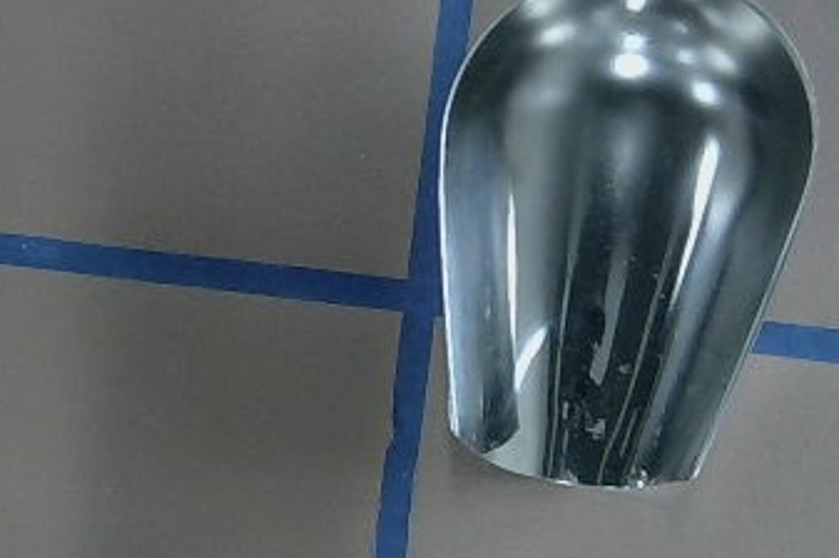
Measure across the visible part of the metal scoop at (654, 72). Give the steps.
True size ~ 8.9 cm
Edge pixels: (459, 72), (802, 72)
Apparent size = 802 - 459 = 343 px
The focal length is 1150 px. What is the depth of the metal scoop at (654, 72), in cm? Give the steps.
Distance from the camera = focal length * true size / apparent size = 1150 * 8.9 / 343 = 29.8 cm
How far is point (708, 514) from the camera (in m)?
0.339
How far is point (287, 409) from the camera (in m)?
0.354
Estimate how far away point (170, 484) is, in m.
0.357
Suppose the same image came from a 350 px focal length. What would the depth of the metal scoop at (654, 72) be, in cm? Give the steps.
Distance from the camera = focal length * true size / apparent size = 350 * 8.9 / 343 = 9.1 cm
